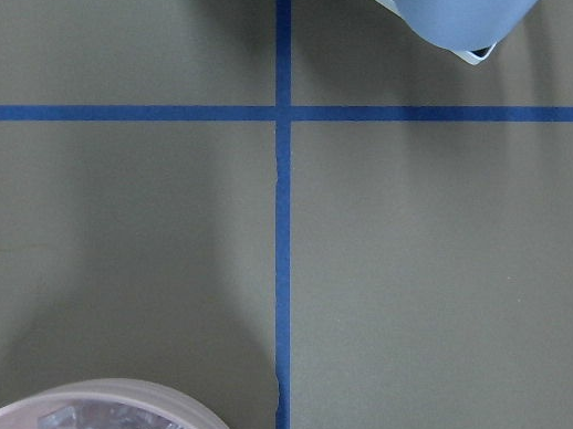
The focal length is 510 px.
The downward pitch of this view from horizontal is 86°.
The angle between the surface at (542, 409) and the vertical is 90°.
